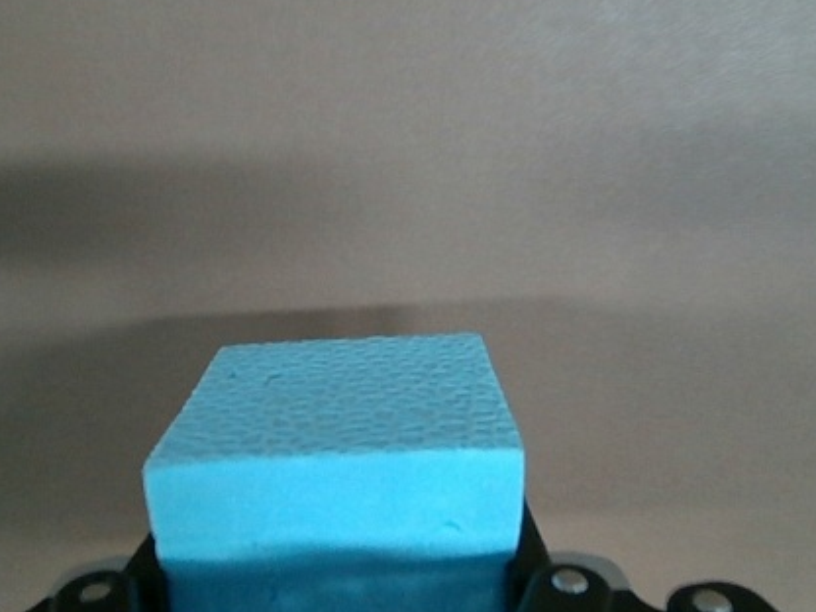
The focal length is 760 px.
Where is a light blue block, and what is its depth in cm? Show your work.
Pixel: (334, 481)
Edge pixels: (150, 514), (520, 514)
Size in the image = 520 − 150 = 370 px
Physical size ≈ 5.7 cm
Depth = focal length × physical size ÷ size in the image = 760 × 5.7 ÷ 370 = 11.7 cm
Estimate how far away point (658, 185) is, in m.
0.222
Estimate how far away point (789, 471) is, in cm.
23.7
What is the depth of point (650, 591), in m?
0.242
